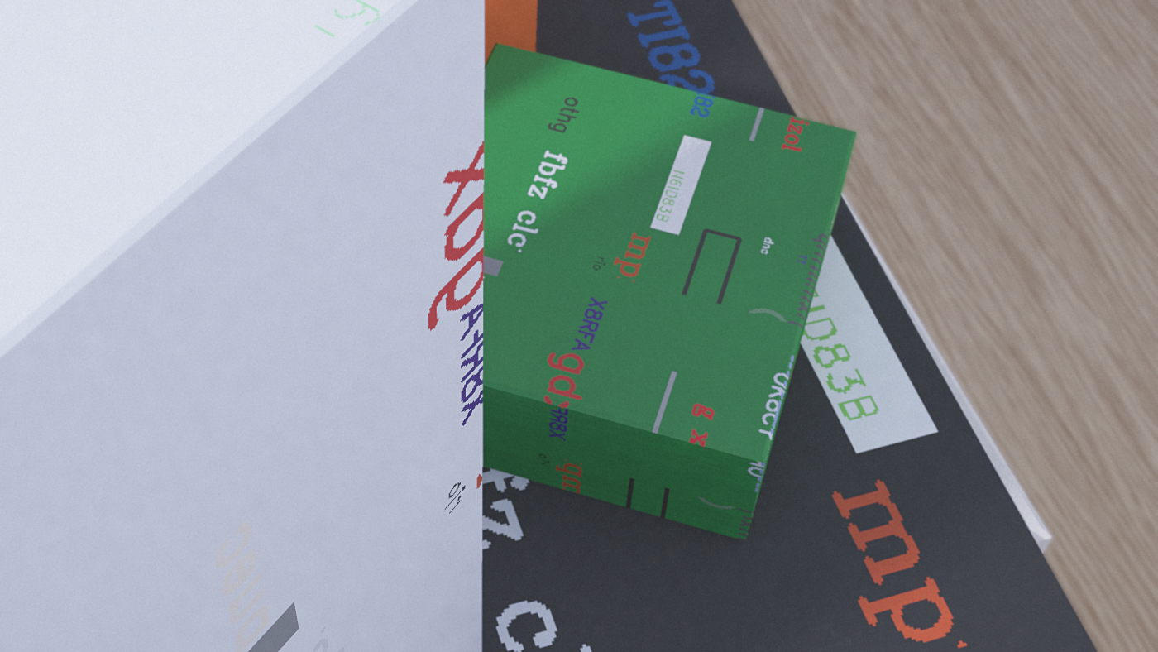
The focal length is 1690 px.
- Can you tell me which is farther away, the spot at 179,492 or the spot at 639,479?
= spot at 639,479
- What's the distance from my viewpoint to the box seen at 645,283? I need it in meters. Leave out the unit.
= 0.317
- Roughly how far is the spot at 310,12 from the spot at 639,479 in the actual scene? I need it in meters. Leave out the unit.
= 0.164
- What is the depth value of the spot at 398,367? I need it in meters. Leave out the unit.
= 0.205
